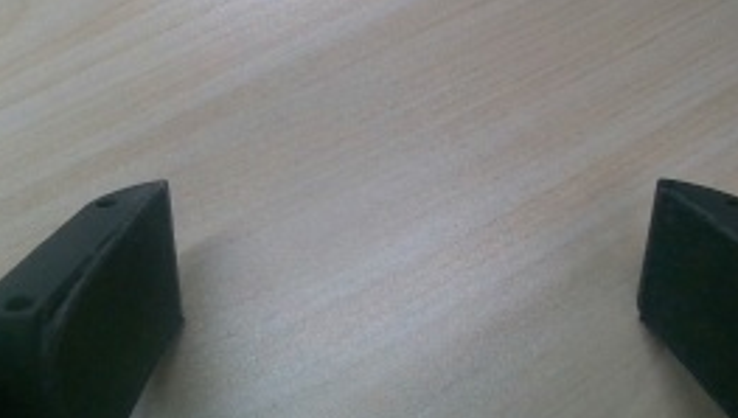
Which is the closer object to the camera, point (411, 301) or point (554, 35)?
point (411, 301)

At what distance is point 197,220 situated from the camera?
4.53 inches

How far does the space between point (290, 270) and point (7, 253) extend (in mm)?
53

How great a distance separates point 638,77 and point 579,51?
0.014 metres

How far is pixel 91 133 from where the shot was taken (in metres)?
0.122

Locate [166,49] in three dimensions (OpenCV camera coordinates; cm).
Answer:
(-4.5, -3.6, 13.3)

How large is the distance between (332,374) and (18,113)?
0.085 meters

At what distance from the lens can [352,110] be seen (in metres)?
0.127

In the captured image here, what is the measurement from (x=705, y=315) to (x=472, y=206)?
0.046 meters

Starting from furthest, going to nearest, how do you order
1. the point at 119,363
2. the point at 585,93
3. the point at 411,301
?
the point at 585,93 > the point at 411,301 > the point at 119,363

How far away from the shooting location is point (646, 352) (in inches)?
4.23

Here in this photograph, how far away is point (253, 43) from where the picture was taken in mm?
134

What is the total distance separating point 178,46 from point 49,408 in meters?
0.092

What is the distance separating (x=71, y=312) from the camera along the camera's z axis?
0.064 m

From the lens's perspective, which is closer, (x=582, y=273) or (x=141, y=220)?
(x=141, y=220)

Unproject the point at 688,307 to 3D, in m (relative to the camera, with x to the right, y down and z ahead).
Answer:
(0.044, 0.013, 0.085)

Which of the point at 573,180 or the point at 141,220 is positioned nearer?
the point at 141,220

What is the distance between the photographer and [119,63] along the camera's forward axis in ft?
0.428

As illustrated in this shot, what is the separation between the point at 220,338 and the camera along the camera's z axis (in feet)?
0.347

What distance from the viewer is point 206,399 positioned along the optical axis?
0.101 metres

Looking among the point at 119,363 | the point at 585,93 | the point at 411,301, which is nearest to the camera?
the point at 119,363

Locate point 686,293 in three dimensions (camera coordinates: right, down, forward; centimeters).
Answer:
(4.3, 1.1, 8.5)

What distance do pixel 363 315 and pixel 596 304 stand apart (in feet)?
0.137
